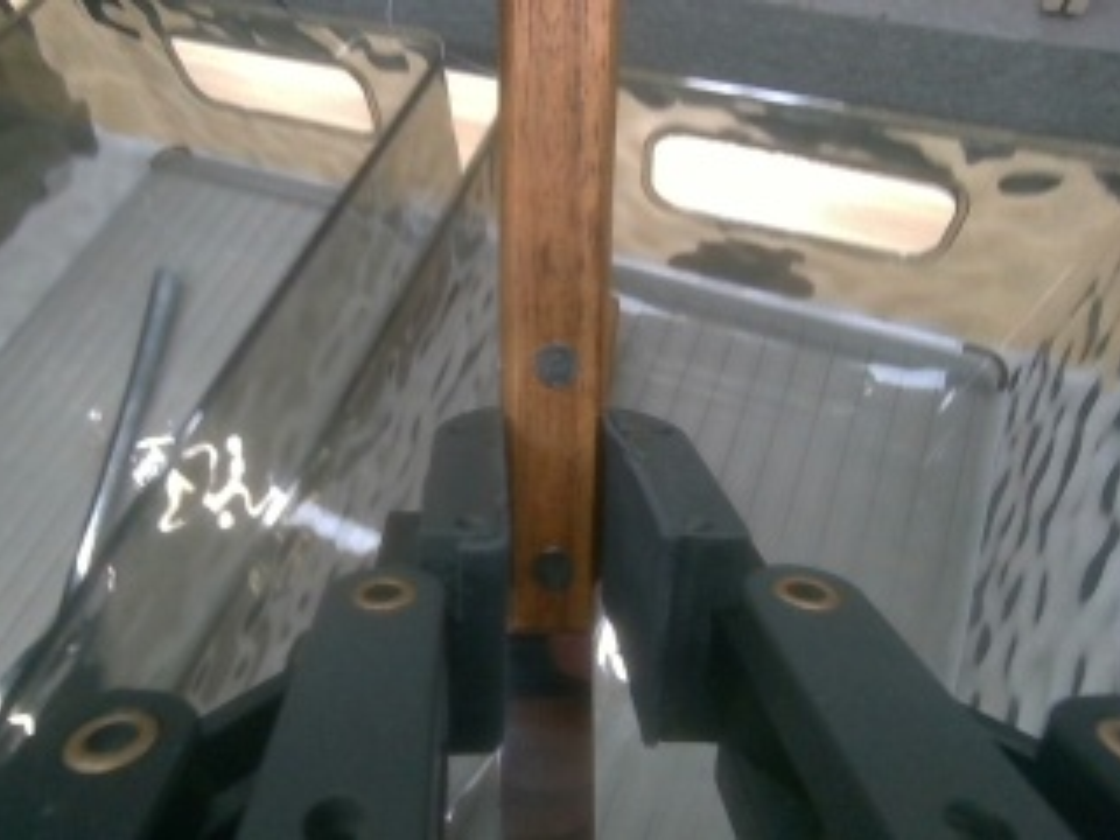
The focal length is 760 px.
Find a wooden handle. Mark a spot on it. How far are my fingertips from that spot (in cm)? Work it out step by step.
Where the fingertips would meet: at (545, 464), depth ≈ 11.2 cm
Wooden handle: at (561, 57), depth ≈ 8.0 cm
Ahead = object depth - fingertip depth = 8.0 - 11.2 = -3.2 cm
Right of the fingertips ≈ -0.1 cm
Down from the fingertips ≈ -4.5 cm
Straight-line distance = √(ahead² + right² + down²) = √((-3.2)² + (-0.1)² + (-4.5)²) = 5.5 cm
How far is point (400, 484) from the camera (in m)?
0.21
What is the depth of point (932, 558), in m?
0.21
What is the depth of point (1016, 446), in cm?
20.5
